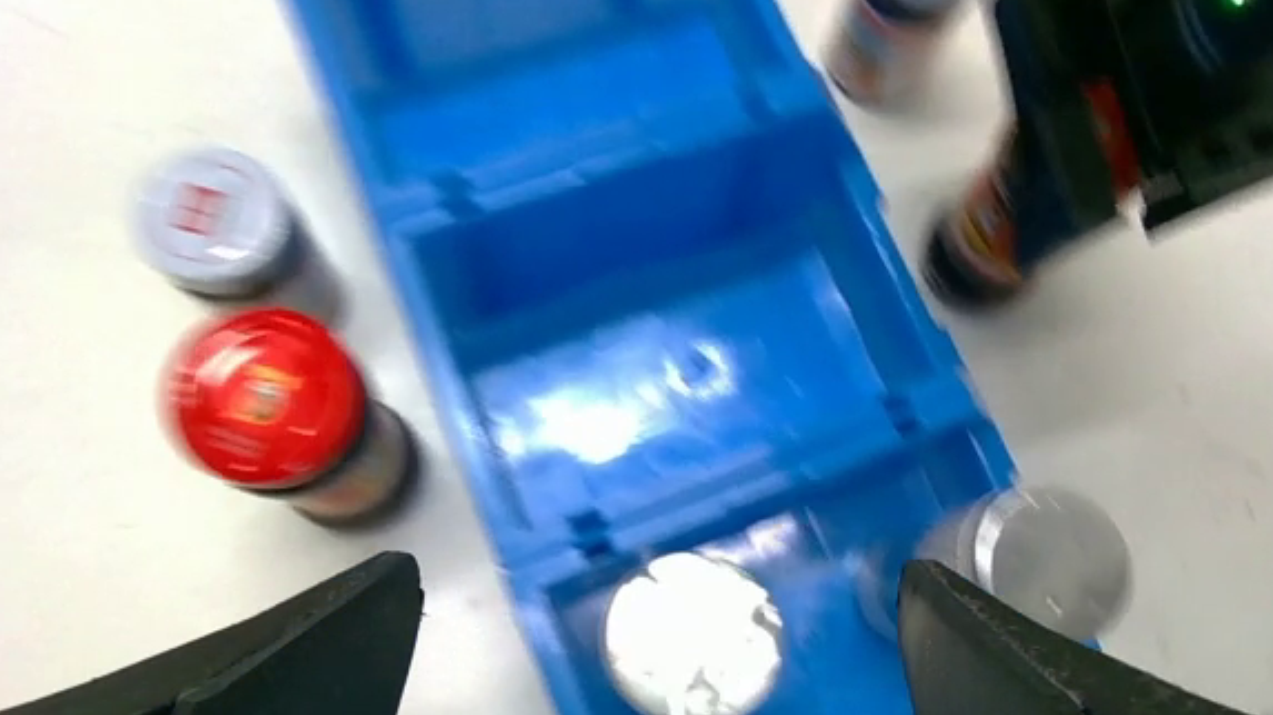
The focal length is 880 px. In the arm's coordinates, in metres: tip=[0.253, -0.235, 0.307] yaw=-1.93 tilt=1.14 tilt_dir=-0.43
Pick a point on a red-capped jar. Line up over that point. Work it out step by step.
Red-capped jar: pixel (274, 414)
Going straight down, the gripper lands at: (609, 634)
Offset right in the image ≈ -0.118 m
Offset up in the image ≈ 0.075 m
Image right, in the arm's axes = (cos(yaw), sin(yaw)) = (cos(-1.93), sin(-1.93)) = (-0.352, -0.936)
Image up, in the arm's axes = (-sin(yaw), cos(yaw)) = (0.936, -0.352)
Move = offset right · image right + offset up · image up = -0.118 · (-0.352, -0.936) + 0.075 · (0.936, -0.352) = (0.112, 0.084) m
Target = tip + move = (0.253, -0.235) + (0.112, 0.084) = (0.365, -0.151) m
Length of the move = √(0.112² + 0.084²) = 0.140 m
Already lined up (within 0.02 m)? 0.140 ≥ 0.02, so no
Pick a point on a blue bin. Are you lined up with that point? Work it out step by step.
Blue bin: pixel (685, 349)
Going straight down, the gripper lands at: (609, 634)
Offset right in the image ≈ 0.044 m
Offset up in the image ≈ 0.161 m
Image right, in the arm's axes = (cos(yaw), sin(yaw)) = (cos(-1.93), sin(-1.93)) = (-0.352, -0.936)
Image up, in the arm's axes = (-sin(yaw), cos(yaw)) = (0.936, -0.352)
Move = offset right · image right + offset up · image up = 0.044 · (-0.352, -0.936) + 0.161 · (0.936, -0.352) = (0.135, -0.098) m
Target = tip + move = (0.253, -0.235) + (0.135, -0.098) = (0.388, -0.333) m
Length of the move = √(0.135² + (-0.098)²) = 0.167 m
Lined up (within 0.02 m)? 0.167 ≥ 0.02, so no
